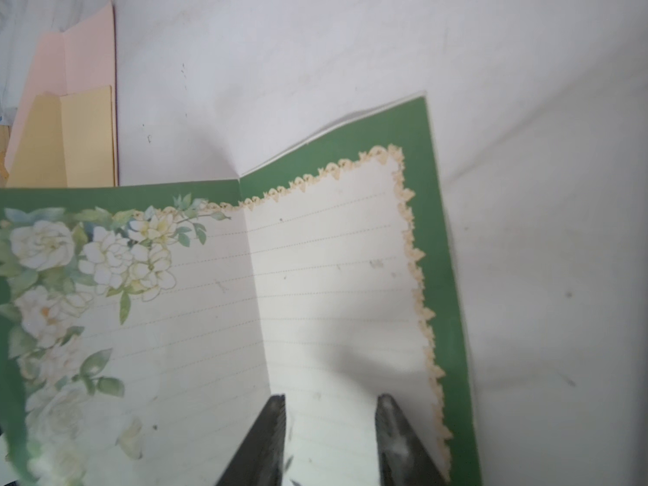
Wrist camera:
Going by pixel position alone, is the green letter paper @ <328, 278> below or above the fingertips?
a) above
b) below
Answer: a
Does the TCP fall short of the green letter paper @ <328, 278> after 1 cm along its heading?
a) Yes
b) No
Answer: a
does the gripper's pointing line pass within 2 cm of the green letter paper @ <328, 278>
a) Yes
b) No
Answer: b
